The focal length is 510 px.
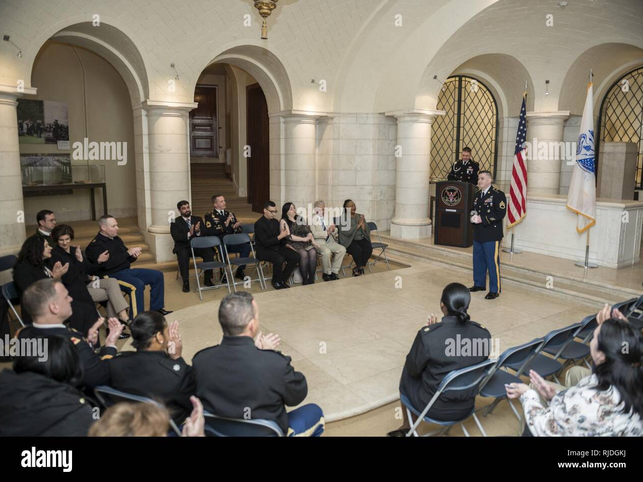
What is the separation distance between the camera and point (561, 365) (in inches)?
151

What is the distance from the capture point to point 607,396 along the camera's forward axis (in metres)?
2.25

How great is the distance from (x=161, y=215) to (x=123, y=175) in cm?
292

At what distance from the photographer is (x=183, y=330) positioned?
5.33m

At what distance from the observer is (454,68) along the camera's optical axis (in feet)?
30.8

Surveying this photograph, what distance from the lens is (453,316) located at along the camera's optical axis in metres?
3.13

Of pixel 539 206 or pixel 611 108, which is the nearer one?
pixel 539 206

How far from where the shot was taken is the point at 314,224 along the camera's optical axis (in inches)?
312

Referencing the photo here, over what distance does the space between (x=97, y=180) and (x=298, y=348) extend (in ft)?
22.7

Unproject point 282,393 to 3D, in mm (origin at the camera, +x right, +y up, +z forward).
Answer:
(-193, -761, 2546)

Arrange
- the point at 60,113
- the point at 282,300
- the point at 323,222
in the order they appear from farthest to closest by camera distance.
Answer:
the point at 60,113 → the point at 323,222 → the point at 282,300

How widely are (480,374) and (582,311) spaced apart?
11.3 feet

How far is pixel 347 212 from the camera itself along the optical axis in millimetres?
8030

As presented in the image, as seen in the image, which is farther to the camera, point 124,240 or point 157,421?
point 124,240

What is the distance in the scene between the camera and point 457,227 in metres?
8.80

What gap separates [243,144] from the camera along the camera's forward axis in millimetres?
12500

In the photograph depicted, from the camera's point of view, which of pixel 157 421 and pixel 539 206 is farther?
pixel 539 206

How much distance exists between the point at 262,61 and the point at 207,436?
7944 millimetres

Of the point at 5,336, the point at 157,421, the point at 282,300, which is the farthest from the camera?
the point at 282,300

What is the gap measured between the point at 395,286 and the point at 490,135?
617cm

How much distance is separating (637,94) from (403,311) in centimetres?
767

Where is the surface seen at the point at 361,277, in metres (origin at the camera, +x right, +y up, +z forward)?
(0.58, -0.53, 7.49)

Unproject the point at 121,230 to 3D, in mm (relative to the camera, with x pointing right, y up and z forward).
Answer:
(-3513, 186, 8959)
